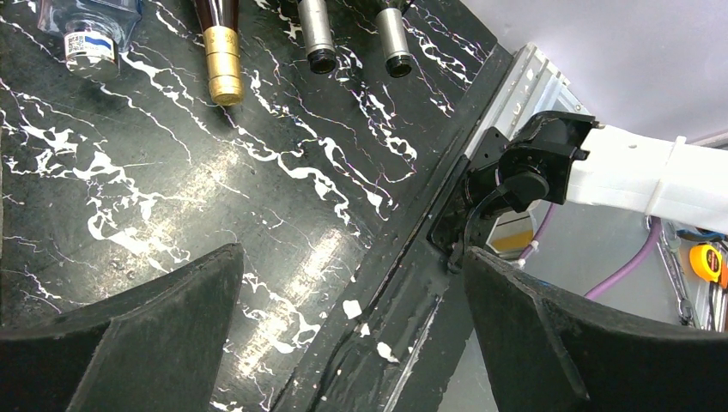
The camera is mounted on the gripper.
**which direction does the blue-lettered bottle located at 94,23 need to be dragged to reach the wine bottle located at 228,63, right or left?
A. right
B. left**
A

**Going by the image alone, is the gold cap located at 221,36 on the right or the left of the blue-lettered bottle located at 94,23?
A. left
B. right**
B

